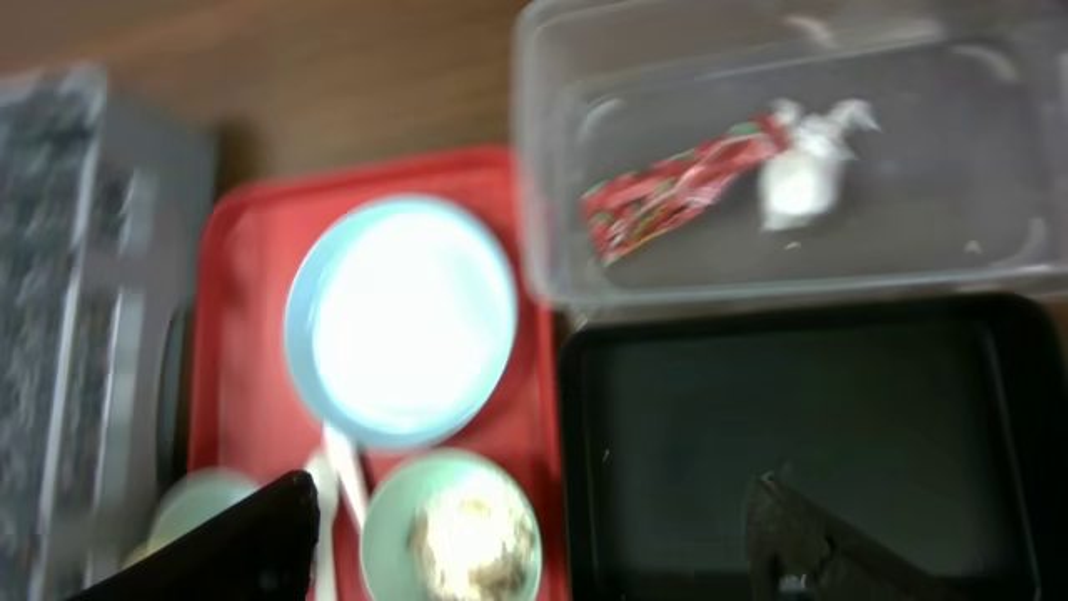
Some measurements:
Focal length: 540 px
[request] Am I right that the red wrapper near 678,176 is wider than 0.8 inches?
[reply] yes
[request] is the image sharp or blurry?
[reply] It's blurry overall, with soft edges on most objects.
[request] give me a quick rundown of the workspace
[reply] A red tray on a brown surface holds a round light blue dish, white utensils and a pale green bowl with food remnants. To the right are a clear plastic bin with a red wrapper and a crumpled white item, and an empty black tray below it. A grey object with a speckled dark top is at the left edge, and dark gripper fingers show at the bottom.
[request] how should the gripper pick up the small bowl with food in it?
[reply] Grip the rim, keep it level
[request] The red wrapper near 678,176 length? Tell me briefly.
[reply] 5.5 inches or so.
